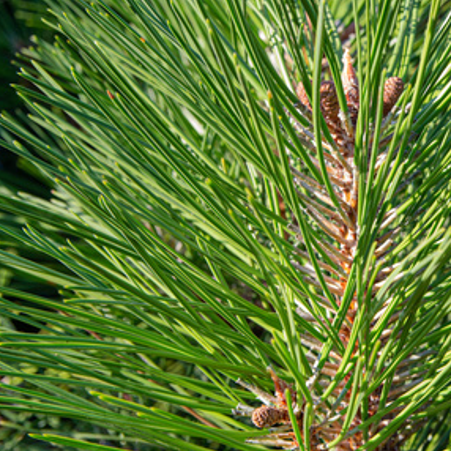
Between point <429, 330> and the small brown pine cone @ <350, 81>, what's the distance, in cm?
Approximately 10.0cm.
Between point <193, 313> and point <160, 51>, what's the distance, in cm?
Approximately 8.9cm.
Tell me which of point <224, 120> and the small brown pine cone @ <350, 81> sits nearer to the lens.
Point <224, 120>.
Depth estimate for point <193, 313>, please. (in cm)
Approximately 30.1cm.
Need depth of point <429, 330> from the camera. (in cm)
Approximately 31.3cm.
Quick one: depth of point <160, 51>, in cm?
Approximately 31.5cm.
